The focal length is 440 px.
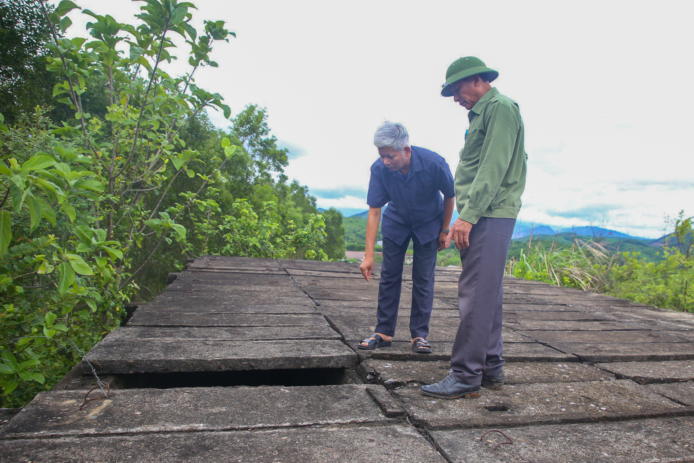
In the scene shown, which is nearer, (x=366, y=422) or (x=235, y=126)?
(x=366, y=422)

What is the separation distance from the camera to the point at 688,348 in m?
3.26

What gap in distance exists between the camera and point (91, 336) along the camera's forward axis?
3.52 m

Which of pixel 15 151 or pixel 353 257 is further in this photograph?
pixel 353 257

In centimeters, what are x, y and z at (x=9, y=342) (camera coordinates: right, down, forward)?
(-172, 56, 223)

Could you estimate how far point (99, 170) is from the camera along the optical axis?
379cm

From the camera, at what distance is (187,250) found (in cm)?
723

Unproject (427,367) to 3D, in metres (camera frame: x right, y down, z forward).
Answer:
(0.45, 0.76, 2.46)

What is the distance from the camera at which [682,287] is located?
6348 millimetres

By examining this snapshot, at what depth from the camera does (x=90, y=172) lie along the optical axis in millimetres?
2055

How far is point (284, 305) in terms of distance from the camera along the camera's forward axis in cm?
386

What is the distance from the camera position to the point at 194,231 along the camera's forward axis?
335 inches

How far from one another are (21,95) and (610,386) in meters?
12.4

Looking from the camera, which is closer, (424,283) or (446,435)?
(446,435)

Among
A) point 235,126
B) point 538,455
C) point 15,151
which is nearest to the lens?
point 538,455

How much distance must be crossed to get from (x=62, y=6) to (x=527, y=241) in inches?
373

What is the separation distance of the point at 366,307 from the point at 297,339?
1.45m

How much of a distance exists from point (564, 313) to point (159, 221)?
3.97m

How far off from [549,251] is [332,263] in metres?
4.93

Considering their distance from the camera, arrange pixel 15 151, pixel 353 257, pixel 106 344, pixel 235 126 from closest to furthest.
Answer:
pixel 106 344 < pixel 15 151 < pixel 353 257 < pixel 235 126

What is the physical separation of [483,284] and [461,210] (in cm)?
37

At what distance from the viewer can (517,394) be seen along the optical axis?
2127mm

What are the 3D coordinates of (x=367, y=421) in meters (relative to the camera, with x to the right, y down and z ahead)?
(0.08, 0.75, 1.73)
